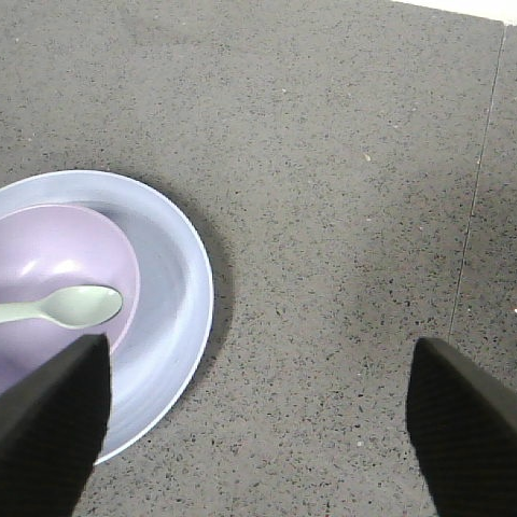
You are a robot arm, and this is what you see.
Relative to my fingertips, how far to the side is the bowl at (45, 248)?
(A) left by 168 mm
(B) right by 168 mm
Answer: A
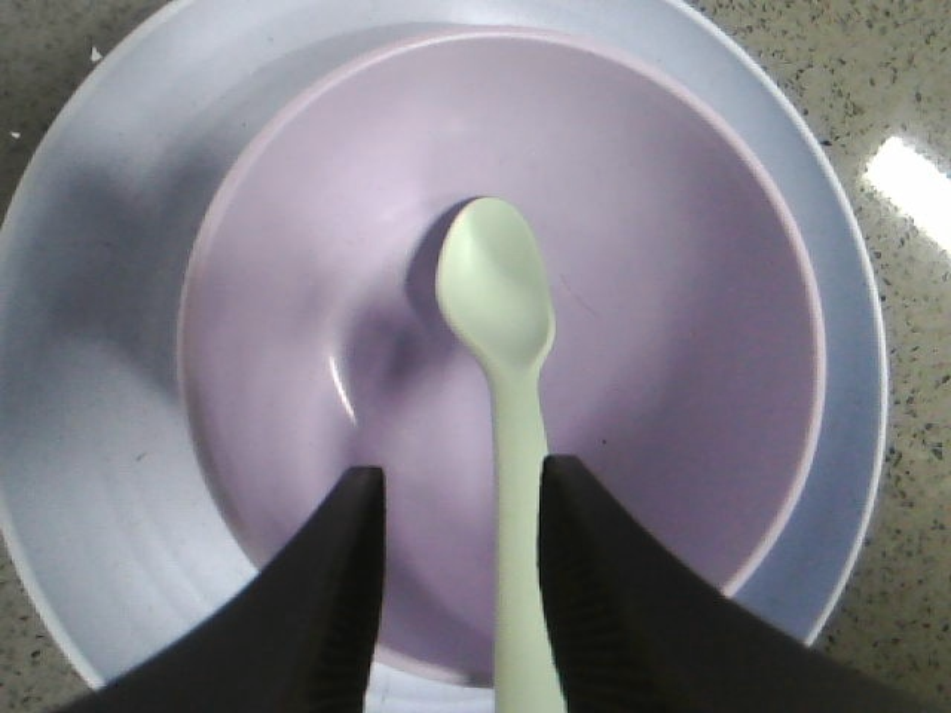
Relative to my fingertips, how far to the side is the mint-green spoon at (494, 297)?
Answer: right by 10 mm
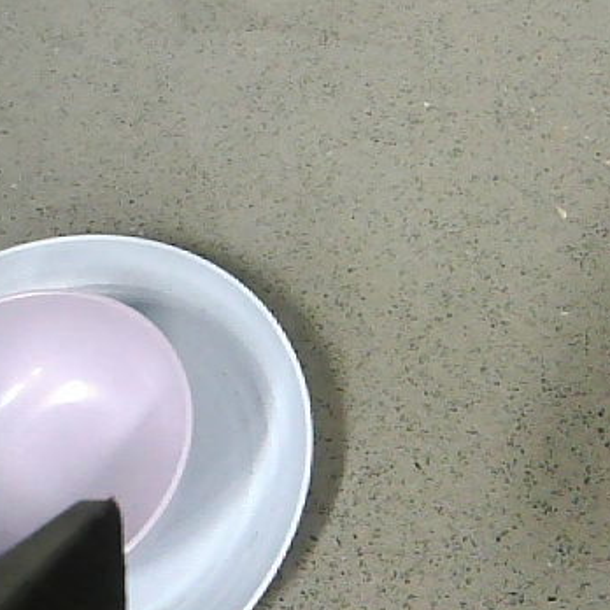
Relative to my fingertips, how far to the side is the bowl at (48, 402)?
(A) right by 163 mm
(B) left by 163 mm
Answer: B
